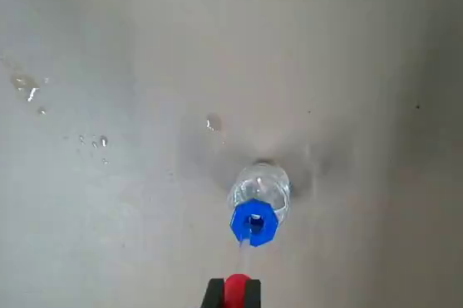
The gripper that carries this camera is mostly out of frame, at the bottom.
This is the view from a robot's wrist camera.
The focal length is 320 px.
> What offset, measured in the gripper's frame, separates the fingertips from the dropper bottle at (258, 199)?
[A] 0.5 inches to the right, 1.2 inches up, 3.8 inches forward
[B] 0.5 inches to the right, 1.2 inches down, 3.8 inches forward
[A]
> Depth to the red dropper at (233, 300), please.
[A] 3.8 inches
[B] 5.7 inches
[B]
